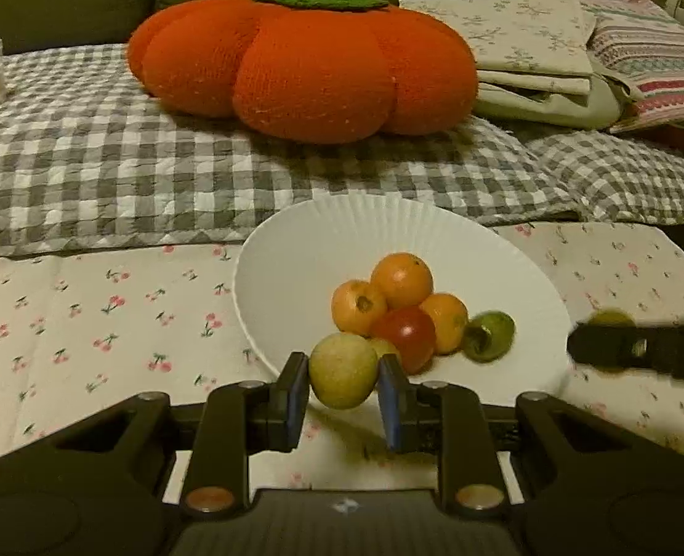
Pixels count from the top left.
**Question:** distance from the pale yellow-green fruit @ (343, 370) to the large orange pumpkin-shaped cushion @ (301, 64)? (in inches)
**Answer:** 10.0 inches.

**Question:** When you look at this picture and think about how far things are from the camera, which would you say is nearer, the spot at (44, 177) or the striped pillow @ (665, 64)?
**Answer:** The spot at (44, 177).

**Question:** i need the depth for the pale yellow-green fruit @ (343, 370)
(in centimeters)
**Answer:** 14.5 centimeters.

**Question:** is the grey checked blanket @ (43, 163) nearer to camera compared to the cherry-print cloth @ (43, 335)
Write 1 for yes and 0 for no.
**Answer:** 0

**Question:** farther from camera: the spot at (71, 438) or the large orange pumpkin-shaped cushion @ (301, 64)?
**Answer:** The large orange pumpkin-shaped cushion @ (301, 64).

